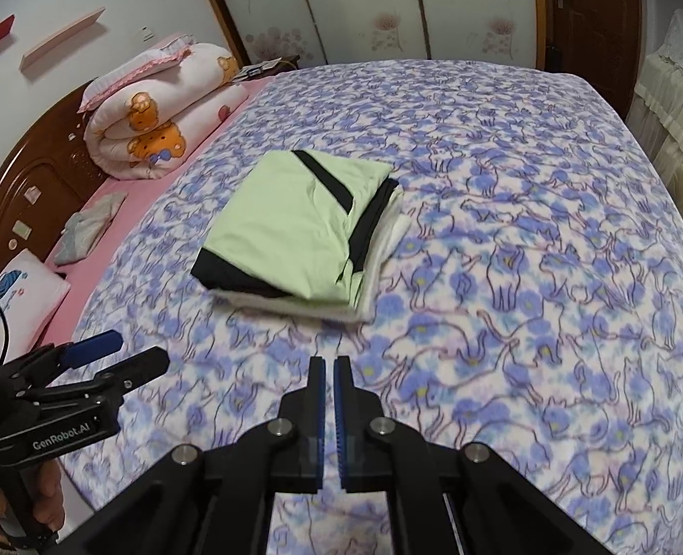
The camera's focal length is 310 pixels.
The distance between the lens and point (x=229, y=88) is 111.2cm.
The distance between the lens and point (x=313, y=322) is 47.1cm.
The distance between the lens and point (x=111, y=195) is 95.3cm.
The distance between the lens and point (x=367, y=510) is 29.7cm.
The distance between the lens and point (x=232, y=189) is 73.4cm.
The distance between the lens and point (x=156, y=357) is 16.2cm.
